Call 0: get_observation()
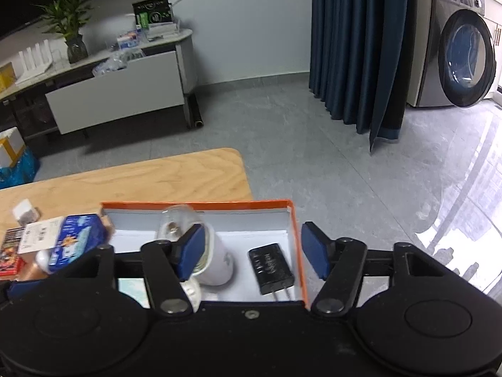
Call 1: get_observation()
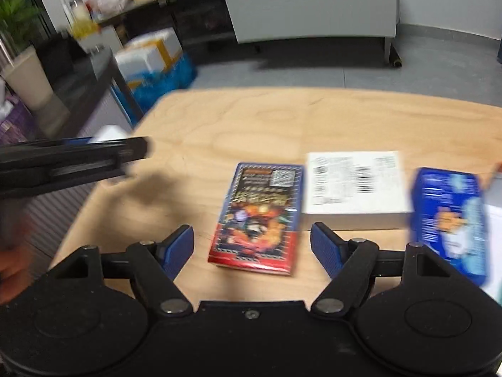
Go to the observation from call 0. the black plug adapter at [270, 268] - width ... 1.3in
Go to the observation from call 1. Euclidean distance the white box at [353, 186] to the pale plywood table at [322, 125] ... 4.1in
